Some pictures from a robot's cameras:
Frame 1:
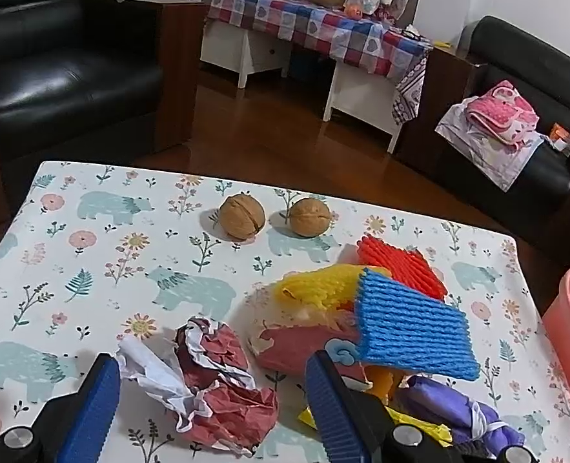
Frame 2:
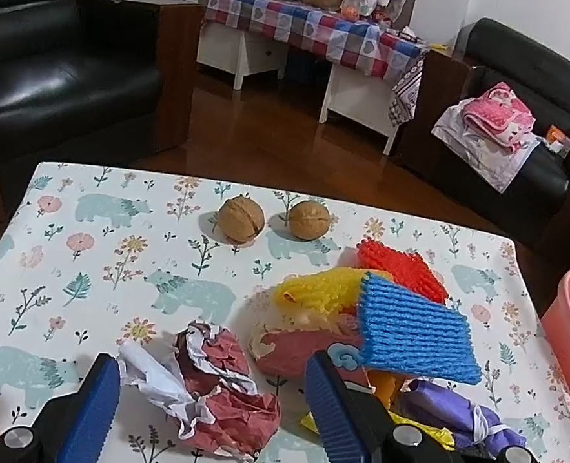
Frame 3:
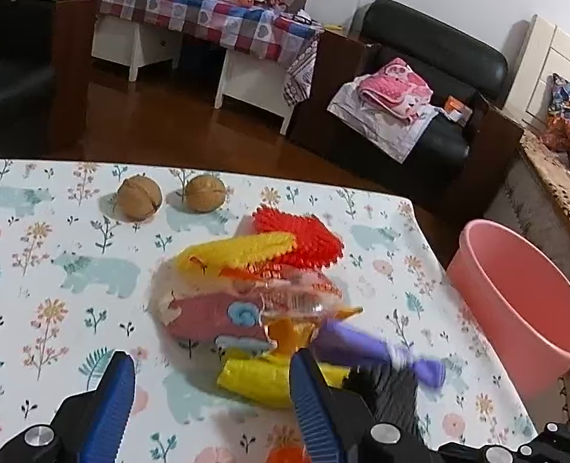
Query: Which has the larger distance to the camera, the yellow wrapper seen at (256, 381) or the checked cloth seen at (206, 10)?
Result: the checked cloth
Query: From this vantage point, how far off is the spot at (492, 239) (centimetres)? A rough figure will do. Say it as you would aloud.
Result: forty-eight centimetres
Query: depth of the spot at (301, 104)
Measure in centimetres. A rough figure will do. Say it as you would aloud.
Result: one hundred sixty-seven centimetres
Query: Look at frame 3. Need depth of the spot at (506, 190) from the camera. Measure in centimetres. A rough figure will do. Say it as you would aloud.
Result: one hundred forty-three centimetres
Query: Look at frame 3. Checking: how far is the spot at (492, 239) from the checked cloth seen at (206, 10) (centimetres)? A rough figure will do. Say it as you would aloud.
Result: one hundred sixty centimetres
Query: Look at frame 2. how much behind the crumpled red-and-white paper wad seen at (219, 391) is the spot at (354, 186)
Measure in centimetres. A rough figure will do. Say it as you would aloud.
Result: one hundred twenty-nine centimetres
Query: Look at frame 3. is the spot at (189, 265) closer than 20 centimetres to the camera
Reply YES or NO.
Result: NO
